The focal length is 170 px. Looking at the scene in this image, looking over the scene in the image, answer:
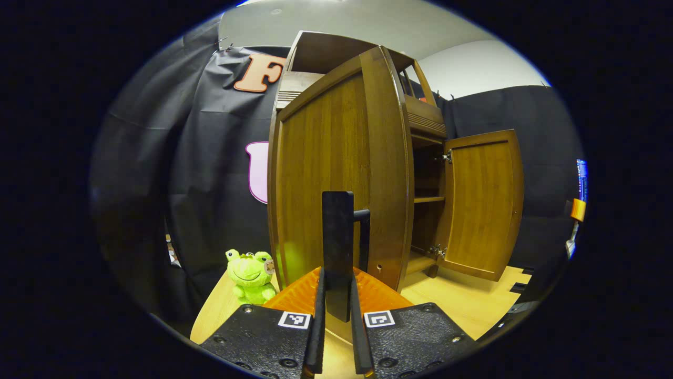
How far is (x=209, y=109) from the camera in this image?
1.468 ft

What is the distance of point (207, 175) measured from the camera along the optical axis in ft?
1.602

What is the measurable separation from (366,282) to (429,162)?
58.3cm

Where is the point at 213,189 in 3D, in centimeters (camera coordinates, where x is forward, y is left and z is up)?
(51.6, 46.7, 1.1)

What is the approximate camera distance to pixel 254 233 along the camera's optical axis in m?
0.637

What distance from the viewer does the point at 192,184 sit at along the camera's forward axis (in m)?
0.429

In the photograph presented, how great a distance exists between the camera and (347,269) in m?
0.105

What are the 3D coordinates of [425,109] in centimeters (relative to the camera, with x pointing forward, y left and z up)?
(43.6, -29.4, 30.7)

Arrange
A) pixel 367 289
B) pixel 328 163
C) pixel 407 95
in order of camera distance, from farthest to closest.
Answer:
pixel 407 95
pixel 328 163
pixel 367 289

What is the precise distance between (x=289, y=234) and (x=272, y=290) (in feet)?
0.941

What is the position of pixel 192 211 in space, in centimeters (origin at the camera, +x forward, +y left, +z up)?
(43.0, 50.7, -7.8)

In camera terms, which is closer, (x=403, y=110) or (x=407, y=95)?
(x=403, y=110)

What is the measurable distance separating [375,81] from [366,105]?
0.027 m

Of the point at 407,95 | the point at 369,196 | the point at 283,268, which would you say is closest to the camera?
the point at 369,196

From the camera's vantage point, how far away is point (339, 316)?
10.4 cm

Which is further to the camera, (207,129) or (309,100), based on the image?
(207,129)

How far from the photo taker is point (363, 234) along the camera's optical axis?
13.2 centimetres

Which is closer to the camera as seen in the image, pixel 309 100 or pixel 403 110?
pixel 403 110

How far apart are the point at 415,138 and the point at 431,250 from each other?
48.6cm

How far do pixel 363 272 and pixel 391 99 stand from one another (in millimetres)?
152

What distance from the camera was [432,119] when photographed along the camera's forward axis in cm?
44.3

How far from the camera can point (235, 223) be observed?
593 mm

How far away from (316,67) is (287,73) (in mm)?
469
